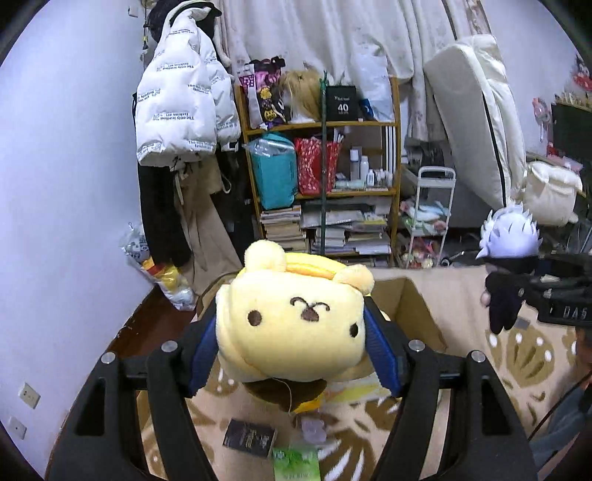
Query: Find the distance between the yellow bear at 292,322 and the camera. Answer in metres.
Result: 0.083 m
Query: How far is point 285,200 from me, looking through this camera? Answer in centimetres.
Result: 100.5 cm
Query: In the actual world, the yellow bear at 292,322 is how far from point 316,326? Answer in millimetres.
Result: 10 mm
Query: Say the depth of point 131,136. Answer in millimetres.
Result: 833 mm
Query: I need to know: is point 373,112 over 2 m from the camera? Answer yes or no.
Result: no
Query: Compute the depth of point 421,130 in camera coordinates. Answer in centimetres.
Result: 92.7 cm
